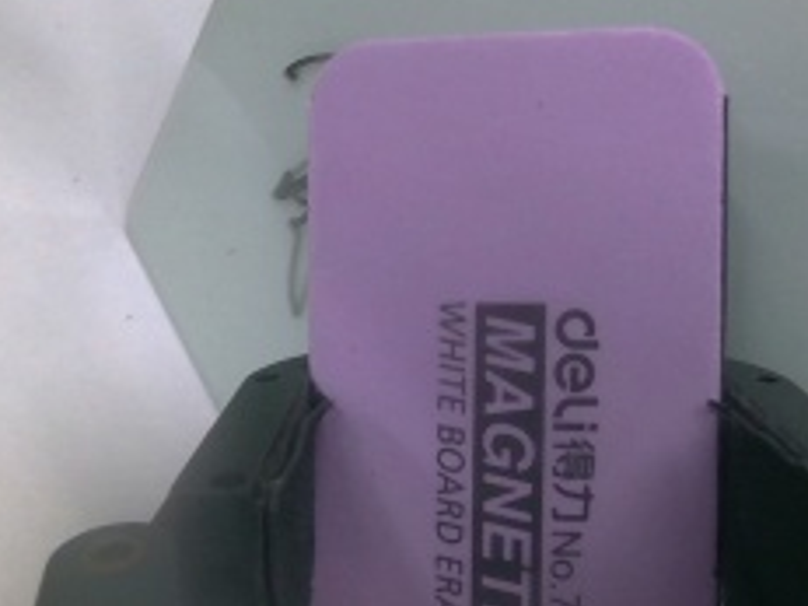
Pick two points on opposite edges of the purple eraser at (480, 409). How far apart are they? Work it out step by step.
Real size ≈ 3.9 cm
Opposite edges: (335, 408), (713, 411)
Size in pixels = √((713 − 335)² + (411 − 408)²) = 378 px
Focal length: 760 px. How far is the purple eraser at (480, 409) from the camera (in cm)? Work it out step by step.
Depth = focal length × real size ÷ size in pixels = 760 × 3.9 ÷ 378 = 7.8 cm
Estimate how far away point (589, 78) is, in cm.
8.0
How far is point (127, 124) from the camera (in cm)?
26.2
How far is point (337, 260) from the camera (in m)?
0.08
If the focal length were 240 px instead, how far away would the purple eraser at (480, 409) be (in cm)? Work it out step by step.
Depth = focal length × real size ÷ size in pixels = 240 × 3.9 ÷ 378 = 2.5 cm
